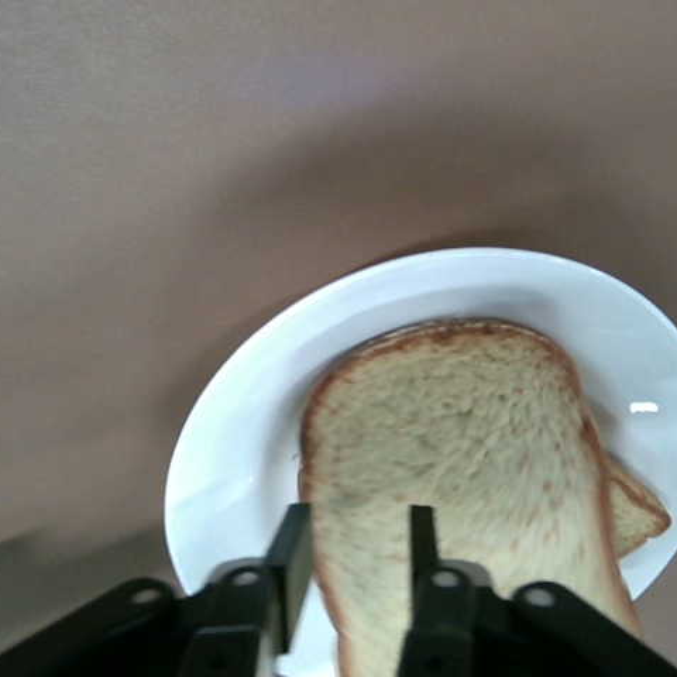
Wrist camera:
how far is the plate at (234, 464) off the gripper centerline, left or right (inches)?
2.0 inches left.

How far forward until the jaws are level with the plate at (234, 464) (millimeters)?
44 millimeters.

